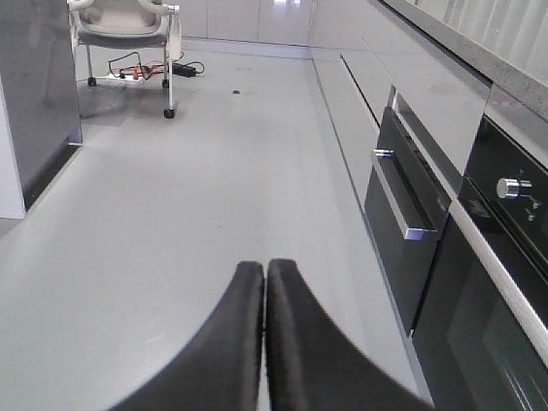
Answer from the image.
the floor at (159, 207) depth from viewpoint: 71.0in
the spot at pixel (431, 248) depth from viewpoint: 42.4in
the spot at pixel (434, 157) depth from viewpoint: 42.5in
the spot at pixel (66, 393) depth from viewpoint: 44.2in
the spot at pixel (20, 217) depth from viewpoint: 66.1in
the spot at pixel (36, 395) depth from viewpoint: 43.8in
